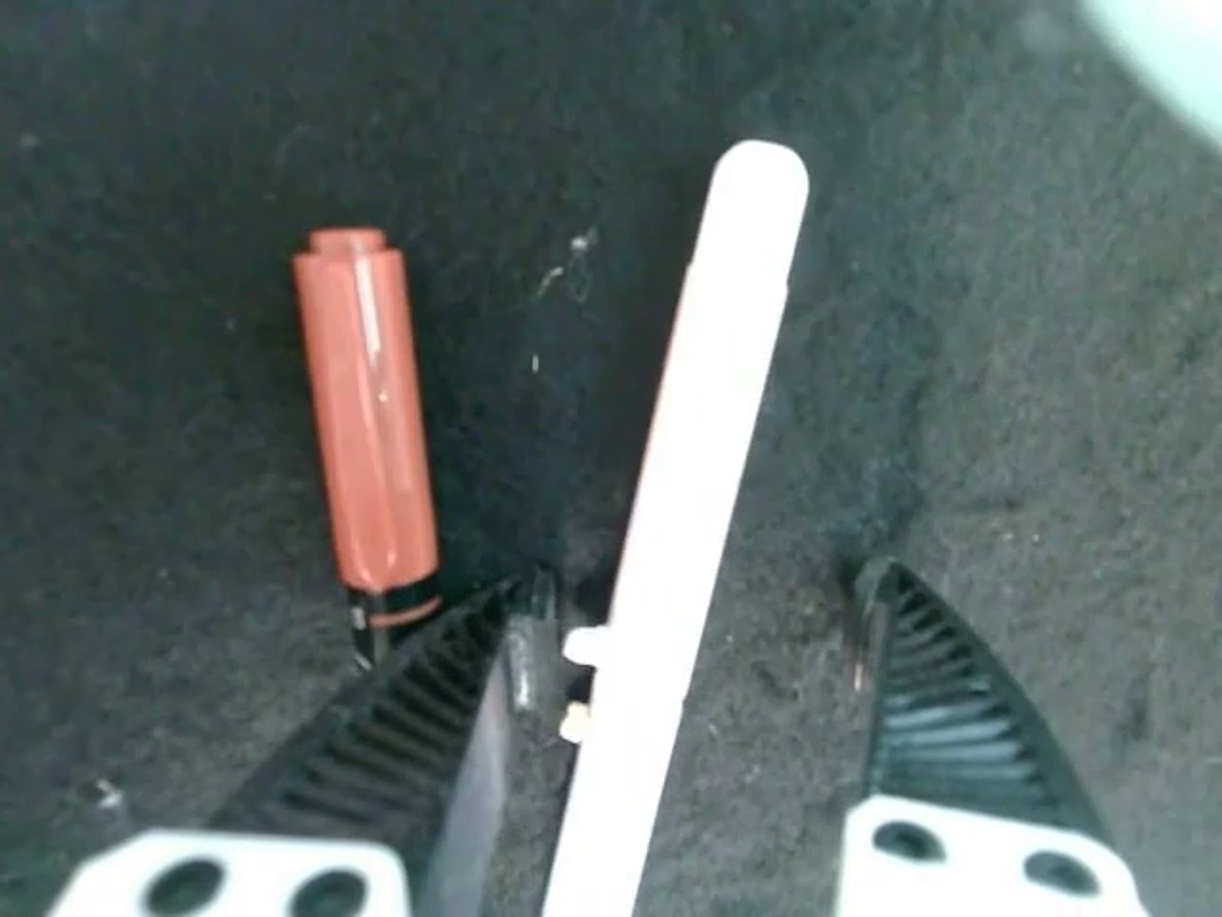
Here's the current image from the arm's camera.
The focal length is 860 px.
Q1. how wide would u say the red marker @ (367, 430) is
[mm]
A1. Approx. 13 millimetres

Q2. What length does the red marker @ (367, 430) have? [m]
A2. Approx. 0.051 metres

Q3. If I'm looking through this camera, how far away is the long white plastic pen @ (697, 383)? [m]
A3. Approx. 0.109 metres

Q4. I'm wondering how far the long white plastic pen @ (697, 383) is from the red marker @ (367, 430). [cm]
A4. Approx. 4.1 centimetres

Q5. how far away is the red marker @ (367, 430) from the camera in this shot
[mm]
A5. Approx. 106 millimetres

